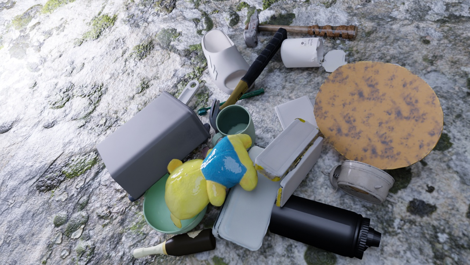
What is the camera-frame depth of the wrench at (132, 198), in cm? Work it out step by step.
Opposite edges: (132, 202), (210, 128)
Real size across the line of sight ≈ 27.1 cm
Size in the image = √((210 - 132)² + (202 - 128)²) = 108 px
Focal length ≈ 340 px
Distance = focal length × real size / size in the image = 340 × 27.1 / 108 = 85.3 cm
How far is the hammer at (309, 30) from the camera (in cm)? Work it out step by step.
Opposite edges: (244, 36), (357, 26)
Real size across the line of sight ≈ 32.5 cm
Size in the image = √((357 - 244)² + (36 - 26)²) = 113 px
Distance = focal length × real size / size in the image = 340 × 32.5 / 113 = 97.8 cm
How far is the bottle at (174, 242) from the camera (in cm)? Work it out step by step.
Opposite edges: (132, 254), (215, 238)
Real size across the line of sight ≈ 18.5 cm
Size in the image = √((215 - 132)² + (254 - 238)²) = 85 px
Distance = focal length × real size / size in the image = 340 × 18.5 / 85 = 74.0 cm
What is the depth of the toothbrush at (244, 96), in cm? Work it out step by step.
Opposite edges: (197, 113), (264, 90)
Real size across the line of sight ≈ 19.0 cm
Size in the image = √((264 - 197)² + (113 - 90)²) = 71 px
Distance = focal length × real size / size in the image = 340 × 19.0 / 71 = 91.0 cm
